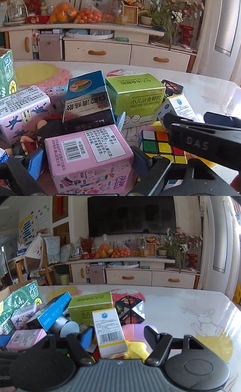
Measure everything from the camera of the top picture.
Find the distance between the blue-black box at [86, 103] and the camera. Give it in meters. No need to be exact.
Approx. 0.17 m
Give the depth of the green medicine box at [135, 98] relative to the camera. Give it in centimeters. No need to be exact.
Approx. 23 cm
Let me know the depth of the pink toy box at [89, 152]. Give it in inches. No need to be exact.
Approx. 5 in
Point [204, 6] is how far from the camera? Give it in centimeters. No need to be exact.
Approx. 113 cm
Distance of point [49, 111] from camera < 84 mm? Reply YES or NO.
NO
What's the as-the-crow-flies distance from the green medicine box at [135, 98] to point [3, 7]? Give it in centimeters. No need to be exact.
Approx. 169 cm
